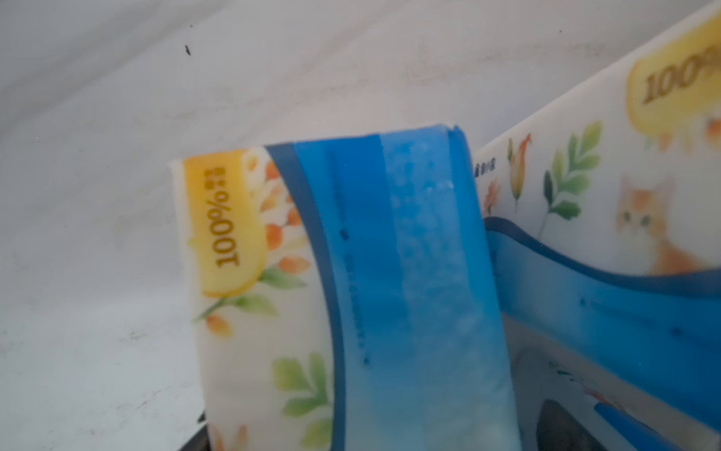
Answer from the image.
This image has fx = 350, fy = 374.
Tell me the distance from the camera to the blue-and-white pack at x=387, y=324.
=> About 2.8 in.
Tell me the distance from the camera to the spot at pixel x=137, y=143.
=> About 6.3 in.
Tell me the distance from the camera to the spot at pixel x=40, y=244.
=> About 6.3 in.
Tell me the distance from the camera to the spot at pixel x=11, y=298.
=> About 6.3 in.
